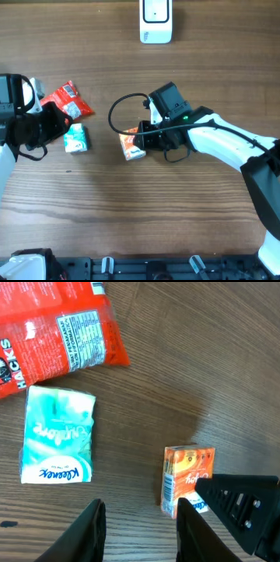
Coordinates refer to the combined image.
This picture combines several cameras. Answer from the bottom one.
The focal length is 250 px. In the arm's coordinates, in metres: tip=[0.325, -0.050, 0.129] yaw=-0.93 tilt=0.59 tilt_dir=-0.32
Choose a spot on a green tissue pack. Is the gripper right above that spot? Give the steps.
Green tissue pack: at (57, 434)
Where the gripper would land: (69, 449)
Gap right in the image: about -0.007 m
Gap up in the image: about 0.012 m
Image right, in the arm's axes = (cos(yaw), sin(yaw)) = (cos(-0.93), sin(-0.93)) = (0.598, -0.802)
Image up, in the arm's axes = (-sin(yaw), cos(yaw)) = (0.802, 0.598)
Move = gap right * image right + gap up * image up = -0.007 * (0.598, -0.802) + 0.012 * (0.802, 0.598) = (0.005, 0.013) m
Target = tip + move = (0.325, -0.050) + (0.005, 0.013) = (0.330, -0.037) m
Length of the move = sqrt(0.005^2 + 0.013^2) = 0.014 m
Lined up (within 0.02 m)? 0.014 < 0.02, so yes
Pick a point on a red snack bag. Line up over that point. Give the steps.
Red snack bag: at (9, 335)
Where the gripper would land: (69, 449)
Gap right in the image: about -0.037 m
Gap up in the image: about 0.079 m
Image right, in the arm's axes = (cos(yaw), sin(yaw)) = (cos(-0.93), sin(-0.93)) = (0.598, -0.802)
Image up, in the arm's axes = (-sin(yaw), cos(yaw)) = (0.802, 0.598)
Move = gap right * image right + gap up * image up = -0.037 * (0.598, -0.802) + 0.079 * (0.802, 0.598) = (0.041, 0.077) m
Target = tip + move = (0.325, -0.050) + (0.041, 0.077) = (0.366, 0.027) m
Length of the move = sqrt(0.041^2 + 0.077^2) = 0.087 m
Lined up already (within 0.02 m)? 0.087 >= 0.02, so no
